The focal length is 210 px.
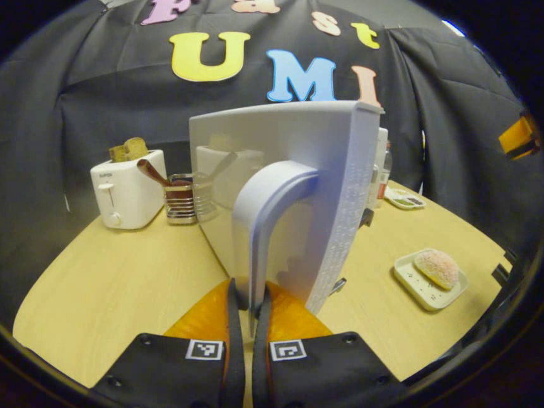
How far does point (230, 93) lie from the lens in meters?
0.721

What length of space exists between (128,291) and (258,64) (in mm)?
995

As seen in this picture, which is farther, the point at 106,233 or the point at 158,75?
the point at 158,75

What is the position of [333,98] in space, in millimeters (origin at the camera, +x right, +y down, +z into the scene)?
(328, -598, 861)

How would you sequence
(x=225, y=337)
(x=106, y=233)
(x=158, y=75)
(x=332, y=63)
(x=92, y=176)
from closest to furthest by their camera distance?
(x=225, y=337) < (x=92, y=176) < (x=106, y=233) < (x=158, y=75) < (x=332, y=63)

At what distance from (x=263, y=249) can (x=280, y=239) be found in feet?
0.142

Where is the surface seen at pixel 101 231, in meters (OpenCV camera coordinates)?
(-0.423, 0.081, 0.368)

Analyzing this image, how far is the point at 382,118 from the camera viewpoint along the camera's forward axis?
3.178 ft

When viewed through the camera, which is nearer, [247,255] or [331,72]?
[247,255]

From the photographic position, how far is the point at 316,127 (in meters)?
0.086

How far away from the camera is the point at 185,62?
57.8 centimetres

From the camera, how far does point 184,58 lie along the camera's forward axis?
1.859 feet

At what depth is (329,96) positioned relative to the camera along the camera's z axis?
0.849m

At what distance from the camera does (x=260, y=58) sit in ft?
2.217

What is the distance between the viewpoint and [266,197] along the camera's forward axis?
84 millimetres

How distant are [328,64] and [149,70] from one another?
0.844 m

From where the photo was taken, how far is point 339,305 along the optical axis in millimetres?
259

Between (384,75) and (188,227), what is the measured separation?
1.410 meters

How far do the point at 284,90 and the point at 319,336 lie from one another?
3.192 ft

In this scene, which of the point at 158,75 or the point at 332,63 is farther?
the point at 332,63

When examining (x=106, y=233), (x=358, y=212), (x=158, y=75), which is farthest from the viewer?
(x=158, y=75)

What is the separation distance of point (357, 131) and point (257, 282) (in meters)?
0.094

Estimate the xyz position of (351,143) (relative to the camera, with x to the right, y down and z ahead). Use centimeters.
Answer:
(3.3, -2.8, 7.5)
